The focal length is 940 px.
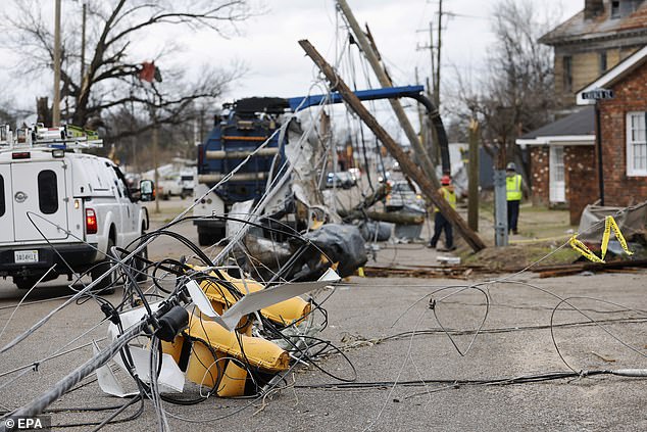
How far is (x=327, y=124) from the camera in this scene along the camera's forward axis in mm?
19812

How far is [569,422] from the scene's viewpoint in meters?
6.09

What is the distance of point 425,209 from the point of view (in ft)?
103

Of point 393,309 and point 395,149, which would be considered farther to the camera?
point 395,149

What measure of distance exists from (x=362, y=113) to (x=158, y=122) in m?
16.6

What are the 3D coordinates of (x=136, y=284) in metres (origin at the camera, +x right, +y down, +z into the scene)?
(-1.24, 0.45, 6.26)

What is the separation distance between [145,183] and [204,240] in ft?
22.9

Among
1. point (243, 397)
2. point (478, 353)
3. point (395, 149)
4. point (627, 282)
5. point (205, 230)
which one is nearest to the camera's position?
point (243, 397)

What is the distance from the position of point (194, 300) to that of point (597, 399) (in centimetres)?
290

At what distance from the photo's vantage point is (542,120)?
4978cm

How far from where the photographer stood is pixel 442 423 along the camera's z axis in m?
6.21

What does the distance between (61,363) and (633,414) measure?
506cm

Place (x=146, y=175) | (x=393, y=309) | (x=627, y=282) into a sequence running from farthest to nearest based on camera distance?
(x=146, y=175) → (x=627, y=282) → (x=393, y=309)

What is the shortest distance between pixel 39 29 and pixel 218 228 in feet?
45.3

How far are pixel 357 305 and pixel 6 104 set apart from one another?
29032 mm

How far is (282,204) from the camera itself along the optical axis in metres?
17.2

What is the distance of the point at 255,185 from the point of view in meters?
22.1

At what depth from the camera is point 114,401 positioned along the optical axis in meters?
6.99

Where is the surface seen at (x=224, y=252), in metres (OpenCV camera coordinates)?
(-0.95, 0.35, 9.01)

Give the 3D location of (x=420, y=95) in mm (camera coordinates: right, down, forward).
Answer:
(2033, -2512, 19688)

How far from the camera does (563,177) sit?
37250 millimetres

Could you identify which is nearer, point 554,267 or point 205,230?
point 554,267

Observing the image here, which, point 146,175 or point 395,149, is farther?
point 146,175
